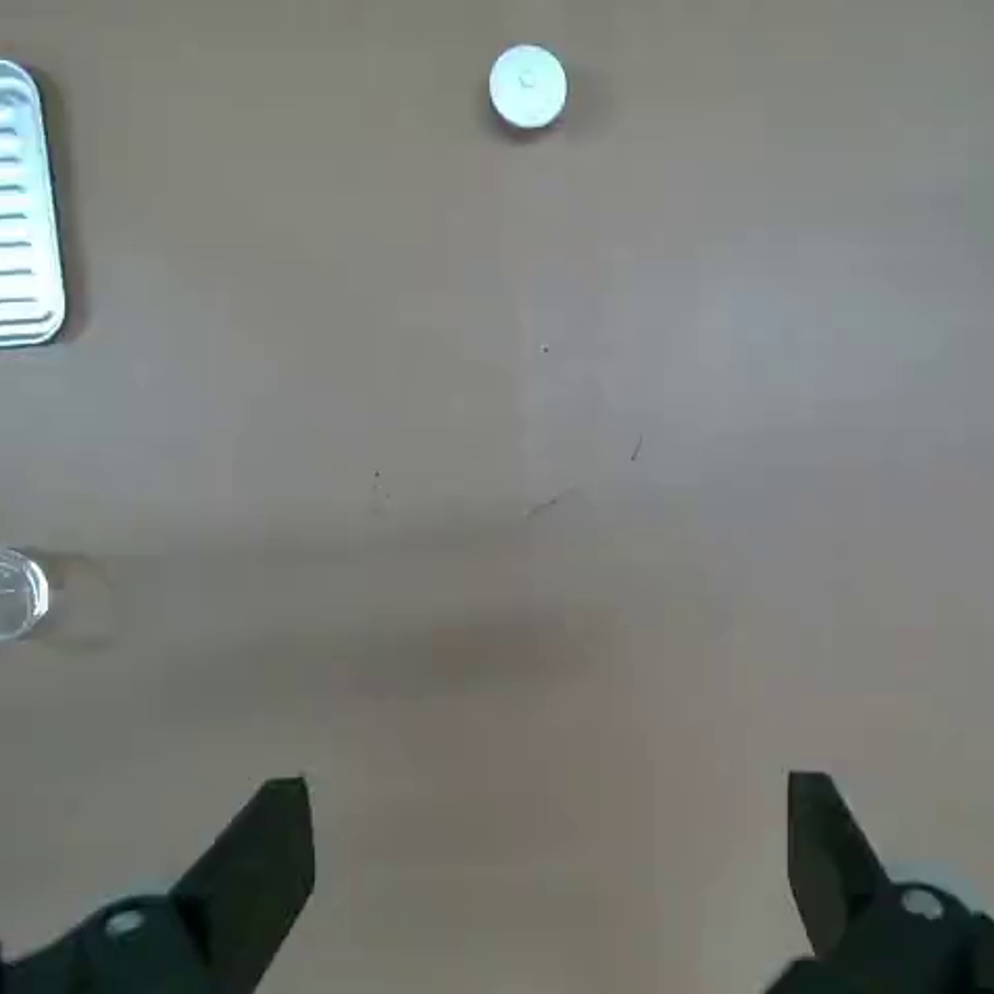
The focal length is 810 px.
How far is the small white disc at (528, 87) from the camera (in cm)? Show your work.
True span ≈ 5.1 cm
Opposite edges: (528, 46), (528, 128)
Span in the image = 128 - 46 = 82 px
Distance from the camera = focal length · true span / span in the image = 810 · 5.1 / 82 = 50.4 cm
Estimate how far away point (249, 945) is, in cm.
11.5
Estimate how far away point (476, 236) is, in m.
0.583
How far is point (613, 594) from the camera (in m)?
0.607
